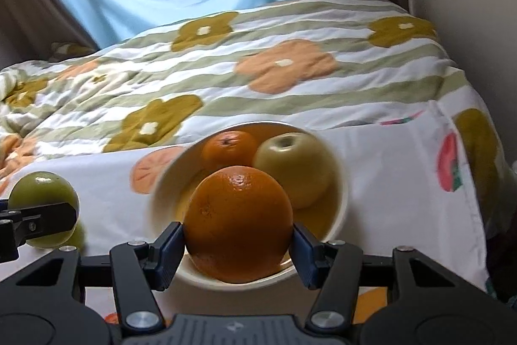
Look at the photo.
Query: need width of the large orange seen at (x=237, y=224)
Result: Something like 4.5 cm.
Query: I'm trying to figure out if the large orange seen at (x=237, y=224) or the bowl is closer to the camera. Which?
Result: I'd say the large orange.
